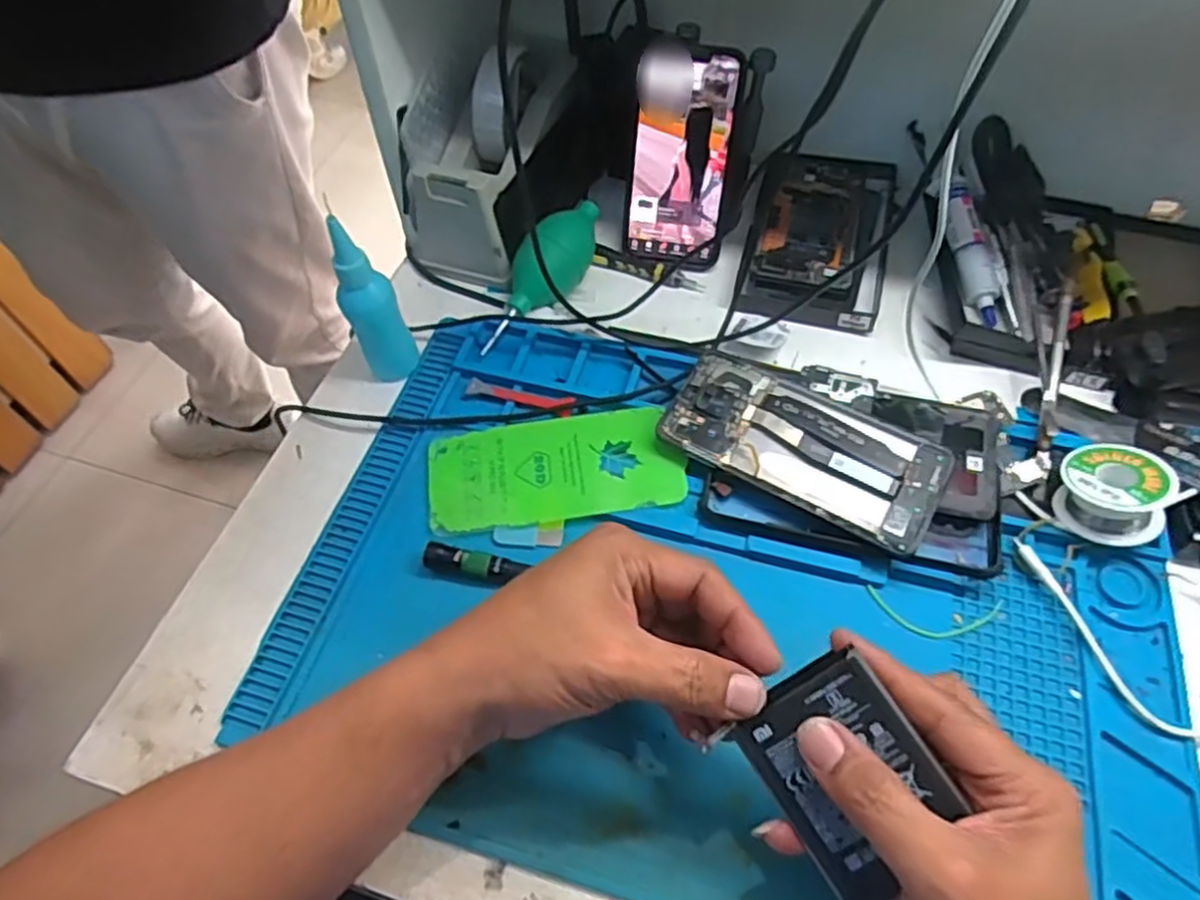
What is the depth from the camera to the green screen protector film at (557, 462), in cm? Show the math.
Opposite edges: (427, 494), (686, 458)
True size across the line of sight ≈ 16.4 cm
Size in pixels = √((686 - 427)² + (494 - 458)²) = 261 px
Focal length ≈ 730 px
Depth = focal length × true size / size in pixels = 730 × 16.4 / 261 = 45.9 cm
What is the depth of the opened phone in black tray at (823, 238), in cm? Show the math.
Opposite edges: (831, 157), (804, 324)
True size across the line of sight ≈ 13.0 cm
Size in pixels = √((831 - 804)² + (324 - 157)²) = 169 px
Depth = focal length × true size / size in pixels = 730 × 13.0 / 169 = 56.2 cm
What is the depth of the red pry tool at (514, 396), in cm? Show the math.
Opposite edges: (467, 386), (570, 405)
True size across the line of sight ≈ 7.1 cm
Size in pixels = √((570 - 467)² + (405 - 386)²) = 105 px
Depth = focal length × true size / size in pixels = 730 × 7.1 / 105 = 49.4 cm
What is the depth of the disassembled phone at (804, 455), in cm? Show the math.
Opposite edges: (682, 387), (937, 509)
True size across the line of sight ≈ 16.9 cm
Size in pixels = √((937 - 682)² + (509 - 387)²) = 283 px
Depth = focal length × true size / size in pixels = 730 × 16.9 / 283 = 43.6 cm
